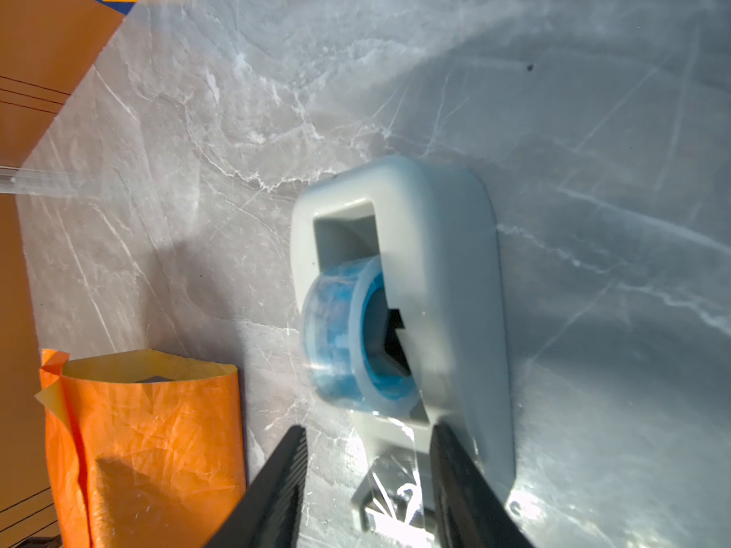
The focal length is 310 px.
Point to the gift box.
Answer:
(154, 379)

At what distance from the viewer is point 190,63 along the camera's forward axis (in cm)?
21.5

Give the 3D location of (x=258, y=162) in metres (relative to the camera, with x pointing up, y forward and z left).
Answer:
(0.063, 0.184, 0.064)

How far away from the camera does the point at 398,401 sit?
8.6 cm

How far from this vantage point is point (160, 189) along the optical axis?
0.260 m

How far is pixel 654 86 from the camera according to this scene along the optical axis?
0.275ft

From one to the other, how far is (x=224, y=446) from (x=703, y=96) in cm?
26.5

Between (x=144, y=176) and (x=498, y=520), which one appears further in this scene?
(x=144, y=176)

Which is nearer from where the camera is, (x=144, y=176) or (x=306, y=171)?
(x=306, y=171)

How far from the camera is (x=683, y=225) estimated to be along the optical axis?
84 millimetres

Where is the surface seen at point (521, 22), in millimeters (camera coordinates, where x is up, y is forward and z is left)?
(78, 100, -52)

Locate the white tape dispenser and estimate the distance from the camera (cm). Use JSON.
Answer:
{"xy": [451, 284], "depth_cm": 8.1}

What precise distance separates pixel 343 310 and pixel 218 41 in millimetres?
208

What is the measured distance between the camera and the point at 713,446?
8.6 centimetres

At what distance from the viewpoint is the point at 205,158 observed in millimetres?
216

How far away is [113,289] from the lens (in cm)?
35.0

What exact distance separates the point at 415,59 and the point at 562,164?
0.225ft

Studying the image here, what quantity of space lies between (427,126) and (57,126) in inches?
21.33

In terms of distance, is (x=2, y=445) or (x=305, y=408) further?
(x=2, y=445)
